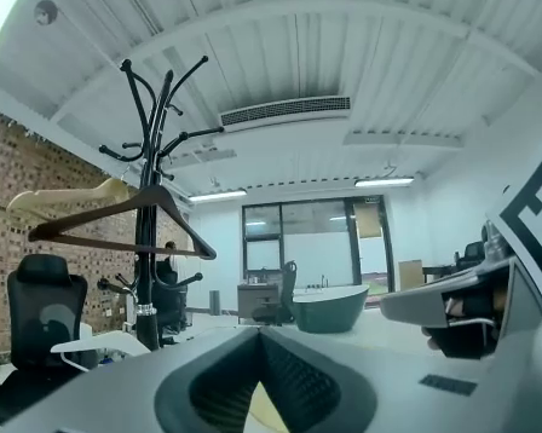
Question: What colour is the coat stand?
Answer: The coat stand is black.

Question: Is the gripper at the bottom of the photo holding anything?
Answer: Nothing clearly, just a pale yellow patch visible between its jaws

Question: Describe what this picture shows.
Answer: A wide-angle view of a bright room with a coat stand holding hangers, office chairs, a bathtub-shaped object near a glass partition, and the dark jaws of a gripper in the foreground.

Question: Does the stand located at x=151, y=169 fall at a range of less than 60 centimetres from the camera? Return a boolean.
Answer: True

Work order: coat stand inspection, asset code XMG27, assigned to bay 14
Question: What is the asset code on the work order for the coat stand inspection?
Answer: The asset code is XMG27.

